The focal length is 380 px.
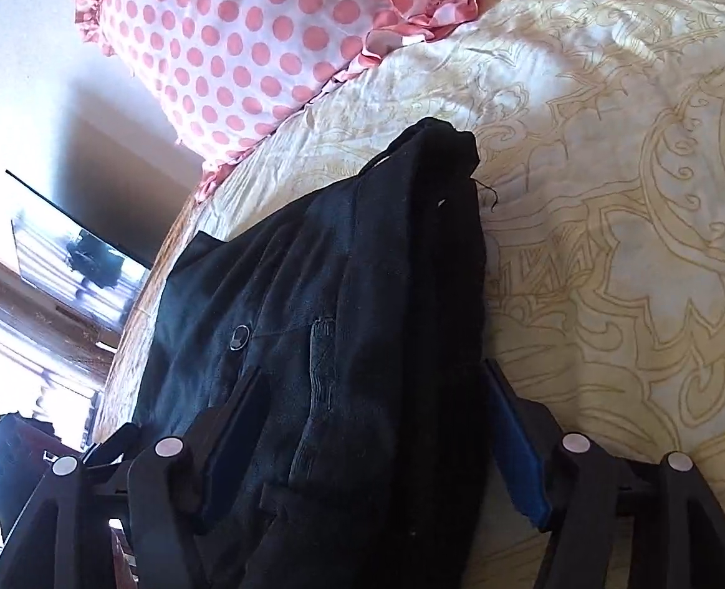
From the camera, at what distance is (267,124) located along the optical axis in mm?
452

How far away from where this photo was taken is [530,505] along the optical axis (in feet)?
0.23

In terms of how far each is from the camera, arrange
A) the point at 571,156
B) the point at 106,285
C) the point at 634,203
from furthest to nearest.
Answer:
the point at 106,285 → the point at 571,156 → the point at 634,203

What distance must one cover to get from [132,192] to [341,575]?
111.0cm

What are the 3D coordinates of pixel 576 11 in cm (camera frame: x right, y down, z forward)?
(13.2, -17.2, 16.1)

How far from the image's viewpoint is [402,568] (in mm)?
84

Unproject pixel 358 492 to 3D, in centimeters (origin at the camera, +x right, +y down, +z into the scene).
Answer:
(-0.1, 5.3, 9.4)

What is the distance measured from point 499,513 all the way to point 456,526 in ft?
0.04

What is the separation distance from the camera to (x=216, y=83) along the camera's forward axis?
1.365 ft

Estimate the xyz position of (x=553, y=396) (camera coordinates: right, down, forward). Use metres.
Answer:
(0.055, 0.030, 0.099)

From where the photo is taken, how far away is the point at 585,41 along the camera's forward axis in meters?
0.15

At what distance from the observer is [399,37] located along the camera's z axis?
0.29 m

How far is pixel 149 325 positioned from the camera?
485 millimetres

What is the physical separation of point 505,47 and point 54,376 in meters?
3.97

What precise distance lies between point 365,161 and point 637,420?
0.22 meters

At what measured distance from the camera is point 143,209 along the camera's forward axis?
98.1cm

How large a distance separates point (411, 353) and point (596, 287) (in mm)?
61

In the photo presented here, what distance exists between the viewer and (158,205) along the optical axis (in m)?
0.96

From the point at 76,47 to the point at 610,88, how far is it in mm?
878

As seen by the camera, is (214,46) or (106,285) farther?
(106,285)

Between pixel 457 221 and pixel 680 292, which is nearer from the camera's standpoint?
pixel 680 292

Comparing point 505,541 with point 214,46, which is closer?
point 505,541

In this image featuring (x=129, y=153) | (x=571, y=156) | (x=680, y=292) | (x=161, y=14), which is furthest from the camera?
(x=129, y=153)
